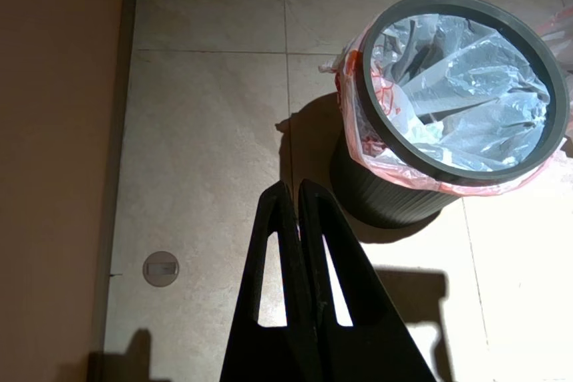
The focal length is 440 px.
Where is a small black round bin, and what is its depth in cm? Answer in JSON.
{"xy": [387, 204], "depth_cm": 63.6}
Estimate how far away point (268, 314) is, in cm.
71.1
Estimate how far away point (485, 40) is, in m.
0.54
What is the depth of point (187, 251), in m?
0.72
